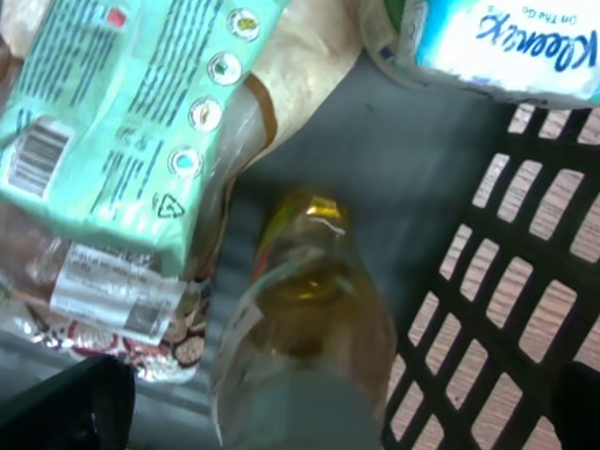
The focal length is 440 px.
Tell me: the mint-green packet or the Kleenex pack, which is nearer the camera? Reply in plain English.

The Kleenex pack is nearer.

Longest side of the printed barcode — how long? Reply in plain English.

About 0.026 meters, I think.

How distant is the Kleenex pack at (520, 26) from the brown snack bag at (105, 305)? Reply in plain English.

approx 0.189 meters

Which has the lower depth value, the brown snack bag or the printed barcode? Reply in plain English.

The printed barcode is nearer.

